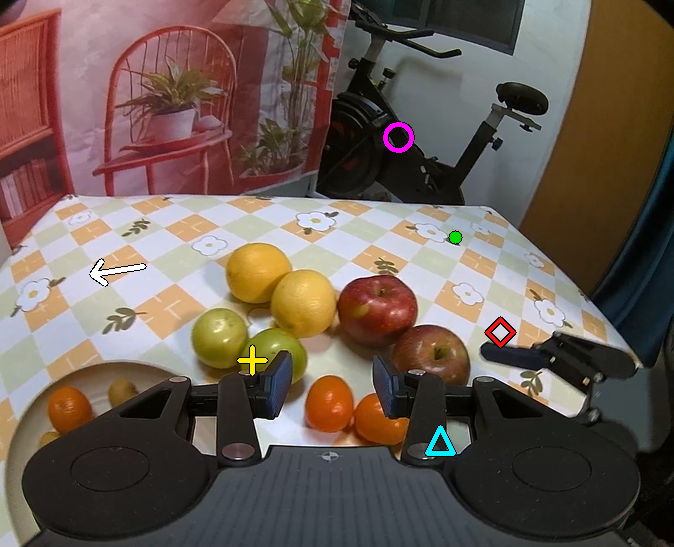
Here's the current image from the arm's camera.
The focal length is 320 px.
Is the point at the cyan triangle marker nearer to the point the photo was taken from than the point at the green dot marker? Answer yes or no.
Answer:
Yes.
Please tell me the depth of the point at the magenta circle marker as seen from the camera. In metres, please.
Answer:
1.199 meters.
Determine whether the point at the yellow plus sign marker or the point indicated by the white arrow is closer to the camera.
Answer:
The point at the yellow plus sign marker.
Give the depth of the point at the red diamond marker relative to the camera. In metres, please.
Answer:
0.321 meters.
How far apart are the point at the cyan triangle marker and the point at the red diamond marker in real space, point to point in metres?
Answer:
0.310 meters.
